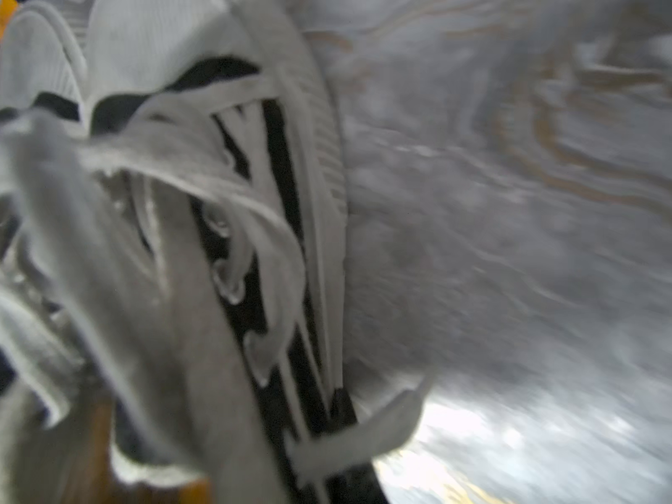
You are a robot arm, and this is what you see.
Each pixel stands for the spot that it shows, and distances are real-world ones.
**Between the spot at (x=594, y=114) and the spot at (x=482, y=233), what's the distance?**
As the crow flies, the spot at (x=594, y=114) to the spot at (x=482, y=233) is 4.5 centimetres.

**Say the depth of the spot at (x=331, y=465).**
The estimated depth of the spot at (x=331, y=465) from the camera is 6.5 centimetres.

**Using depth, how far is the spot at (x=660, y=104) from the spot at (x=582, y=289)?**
A string stretched from the spot at (x=660, y=104) to the spot at (x=582, y=289) would measure 5.3 centimetres.

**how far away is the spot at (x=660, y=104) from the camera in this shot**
The camera is separated from the spot at (x=660, y=104) by 8.2 centimetres.

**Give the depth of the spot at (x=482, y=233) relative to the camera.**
By my estimate, the spot at (x=482, y=233) is 10.0 centimetres from the camera.

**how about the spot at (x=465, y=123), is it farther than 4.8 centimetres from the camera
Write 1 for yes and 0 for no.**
1

